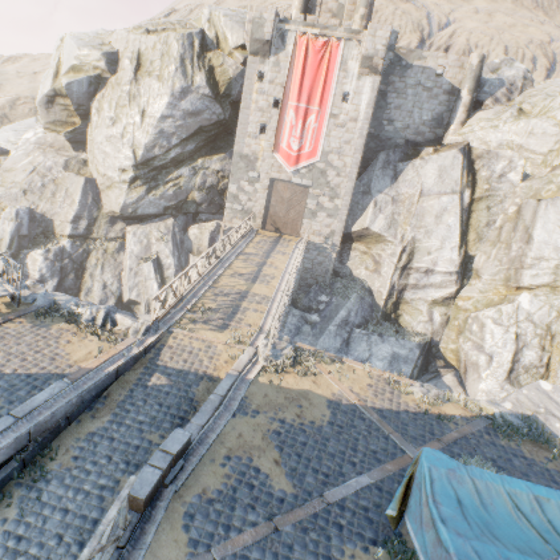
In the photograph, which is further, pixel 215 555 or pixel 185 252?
pixel 185 252

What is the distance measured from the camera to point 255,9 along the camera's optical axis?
2711 centimetres

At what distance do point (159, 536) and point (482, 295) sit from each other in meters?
23.6

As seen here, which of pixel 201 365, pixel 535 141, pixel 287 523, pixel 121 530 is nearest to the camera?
pixel 121 530

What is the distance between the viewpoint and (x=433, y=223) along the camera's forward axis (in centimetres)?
2919

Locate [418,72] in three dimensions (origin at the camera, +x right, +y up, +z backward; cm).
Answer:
(976, 1481, -3024)

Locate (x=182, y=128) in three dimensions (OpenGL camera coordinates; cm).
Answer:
(-733, 1138, -3083)

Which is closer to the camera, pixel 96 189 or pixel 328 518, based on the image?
pixel 328 518

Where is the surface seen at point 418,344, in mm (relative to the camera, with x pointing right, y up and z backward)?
(8495, -3913, -27069)

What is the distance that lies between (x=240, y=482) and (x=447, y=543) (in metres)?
5.23

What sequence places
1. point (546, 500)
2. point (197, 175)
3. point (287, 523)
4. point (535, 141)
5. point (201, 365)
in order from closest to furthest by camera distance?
point (546, 500) < point (287, 523) < point (201, 365) < point (535, 141) < point (197, 175)

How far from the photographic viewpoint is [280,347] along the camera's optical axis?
50.0 feet

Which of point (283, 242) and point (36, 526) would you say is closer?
point (36, 526)

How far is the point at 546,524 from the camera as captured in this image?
20.6 feet

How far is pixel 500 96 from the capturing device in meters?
30.3

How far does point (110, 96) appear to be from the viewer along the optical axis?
32.7m

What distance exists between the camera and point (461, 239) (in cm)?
2818

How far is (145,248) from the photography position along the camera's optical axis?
107 feet

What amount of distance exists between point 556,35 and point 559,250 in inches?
2279

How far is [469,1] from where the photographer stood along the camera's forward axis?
7776cm

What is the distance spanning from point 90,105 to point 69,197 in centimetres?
798

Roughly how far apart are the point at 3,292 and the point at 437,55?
3045 centimetres

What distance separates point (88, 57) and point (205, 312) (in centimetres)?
2826
